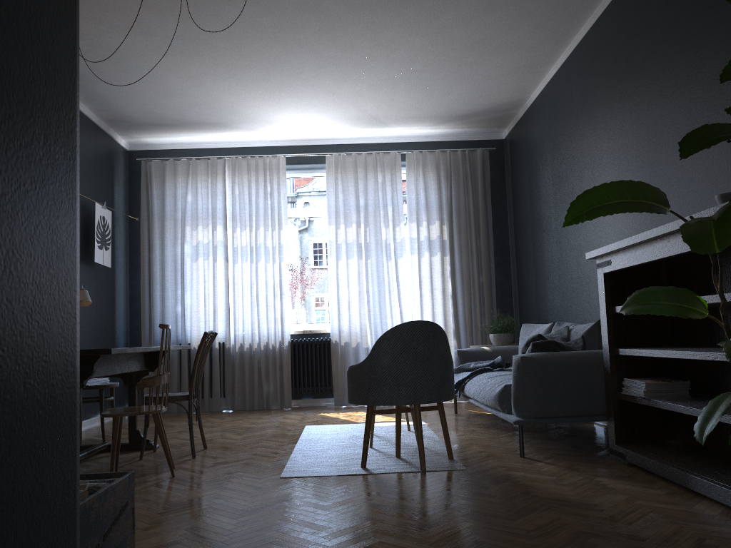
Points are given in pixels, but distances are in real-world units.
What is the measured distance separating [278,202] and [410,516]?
16.1 feet

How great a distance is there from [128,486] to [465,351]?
161 inches

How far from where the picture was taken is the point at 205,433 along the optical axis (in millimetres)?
5166

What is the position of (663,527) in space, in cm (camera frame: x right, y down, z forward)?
(108, 88, 229)

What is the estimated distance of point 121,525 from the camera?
192cm

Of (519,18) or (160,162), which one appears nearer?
(519,18)

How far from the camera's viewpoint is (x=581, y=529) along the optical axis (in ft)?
7.59

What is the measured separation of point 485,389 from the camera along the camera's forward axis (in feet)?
14.4

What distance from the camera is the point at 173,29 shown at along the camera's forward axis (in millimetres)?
4574

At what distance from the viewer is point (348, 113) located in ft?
21.0

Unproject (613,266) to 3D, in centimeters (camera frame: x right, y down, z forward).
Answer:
(134, -10, 342)

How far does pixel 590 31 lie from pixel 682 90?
4.89ft

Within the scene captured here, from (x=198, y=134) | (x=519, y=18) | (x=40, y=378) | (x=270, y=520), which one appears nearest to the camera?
(x=40, y=378)

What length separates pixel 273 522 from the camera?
2548mm

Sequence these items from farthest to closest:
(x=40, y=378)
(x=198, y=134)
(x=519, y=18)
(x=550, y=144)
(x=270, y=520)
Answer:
(x=198, y=134)
(x=550, y=144)
(x=519, y=18)
(x=270, y=520)
(x=40, y=378)

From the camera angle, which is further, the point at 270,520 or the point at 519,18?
the point at 519,18

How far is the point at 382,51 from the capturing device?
16.6ft

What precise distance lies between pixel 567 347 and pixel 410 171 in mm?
3581

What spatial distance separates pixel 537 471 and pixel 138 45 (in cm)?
410

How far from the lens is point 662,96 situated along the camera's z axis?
12.0 feet

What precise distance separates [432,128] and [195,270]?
303 cm

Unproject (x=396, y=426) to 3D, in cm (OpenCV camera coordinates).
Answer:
(19, 85, 379)

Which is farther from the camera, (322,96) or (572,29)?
(322,96)
